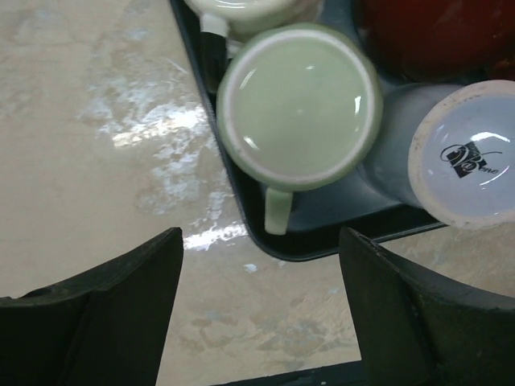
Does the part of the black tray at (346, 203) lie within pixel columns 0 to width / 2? no
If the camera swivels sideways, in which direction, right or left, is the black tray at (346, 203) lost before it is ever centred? left
